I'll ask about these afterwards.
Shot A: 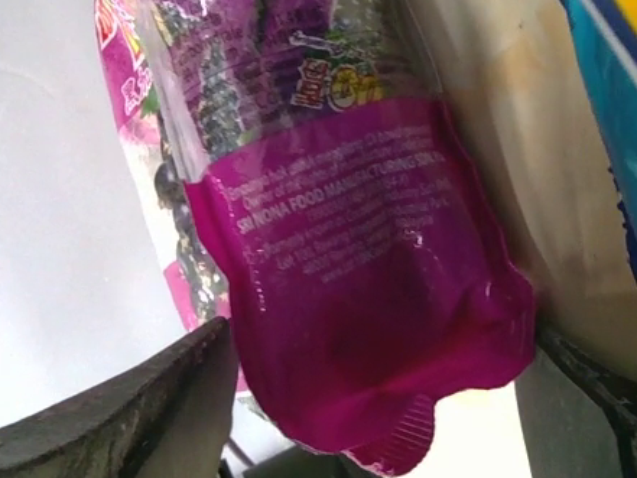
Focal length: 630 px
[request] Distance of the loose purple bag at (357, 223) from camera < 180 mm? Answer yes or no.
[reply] yes
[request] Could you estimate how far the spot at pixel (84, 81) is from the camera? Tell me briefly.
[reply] Approximately 580 mm.
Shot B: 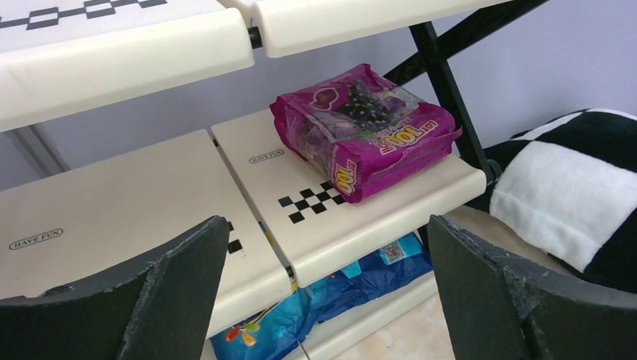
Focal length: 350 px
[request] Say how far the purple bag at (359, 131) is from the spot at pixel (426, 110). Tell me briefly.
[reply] Around 78 mm, point to point.
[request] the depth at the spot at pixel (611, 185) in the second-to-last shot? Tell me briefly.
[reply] 100 mm, roughly.
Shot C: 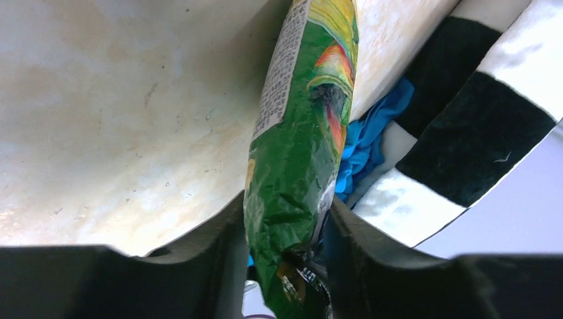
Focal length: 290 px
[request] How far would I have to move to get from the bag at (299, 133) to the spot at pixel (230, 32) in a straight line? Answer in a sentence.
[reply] That's roughly 61 mm.
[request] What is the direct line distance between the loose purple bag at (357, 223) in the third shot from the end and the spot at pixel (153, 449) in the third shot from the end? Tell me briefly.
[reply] roughly 52 mm
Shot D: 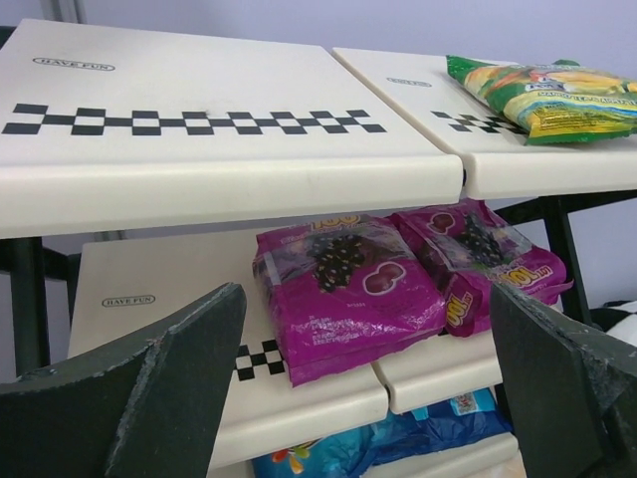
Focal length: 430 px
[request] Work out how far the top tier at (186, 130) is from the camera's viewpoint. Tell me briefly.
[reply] 220 mm from the camera.
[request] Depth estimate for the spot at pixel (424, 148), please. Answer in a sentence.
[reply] It's 236 mm away.
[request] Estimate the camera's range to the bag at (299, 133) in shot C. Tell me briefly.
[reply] Looks like 92 mm.
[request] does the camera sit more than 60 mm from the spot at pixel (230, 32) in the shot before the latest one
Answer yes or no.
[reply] yes
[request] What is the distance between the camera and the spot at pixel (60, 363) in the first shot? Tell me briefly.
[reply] Depth: 646 mm.
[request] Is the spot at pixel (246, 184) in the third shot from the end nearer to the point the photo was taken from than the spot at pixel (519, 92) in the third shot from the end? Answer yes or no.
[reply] yes
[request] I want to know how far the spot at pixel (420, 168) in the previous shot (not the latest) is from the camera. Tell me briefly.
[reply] Depth: 367 mm.
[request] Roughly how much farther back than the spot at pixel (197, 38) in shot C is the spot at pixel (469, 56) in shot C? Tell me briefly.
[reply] About 239 mm.
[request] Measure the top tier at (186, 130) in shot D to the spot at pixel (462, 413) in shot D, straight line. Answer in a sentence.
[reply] I get 488 mm.
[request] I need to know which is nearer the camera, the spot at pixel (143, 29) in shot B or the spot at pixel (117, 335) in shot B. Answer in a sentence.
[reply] That's the spot at pixel (117, 335) in shot B.
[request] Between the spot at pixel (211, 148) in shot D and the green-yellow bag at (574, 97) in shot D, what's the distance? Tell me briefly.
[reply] approx 230 mm
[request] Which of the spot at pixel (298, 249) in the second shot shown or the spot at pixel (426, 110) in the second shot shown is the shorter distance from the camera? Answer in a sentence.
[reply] The spot at pixel (298, 249) in the second shot shown sits closer.
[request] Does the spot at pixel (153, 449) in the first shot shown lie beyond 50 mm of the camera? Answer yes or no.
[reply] yes
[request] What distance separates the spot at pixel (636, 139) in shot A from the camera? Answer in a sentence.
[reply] It's 79 mm away.
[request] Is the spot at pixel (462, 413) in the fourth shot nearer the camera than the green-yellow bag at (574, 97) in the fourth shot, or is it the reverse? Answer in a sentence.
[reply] It looks like the green-yellow bag at (574, 97) in the fourth shot is nearer.
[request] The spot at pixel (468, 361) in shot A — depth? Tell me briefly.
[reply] Looks like 119 mm.
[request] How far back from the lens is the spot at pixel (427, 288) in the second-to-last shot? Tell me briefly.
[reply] 43 mm, roughly.
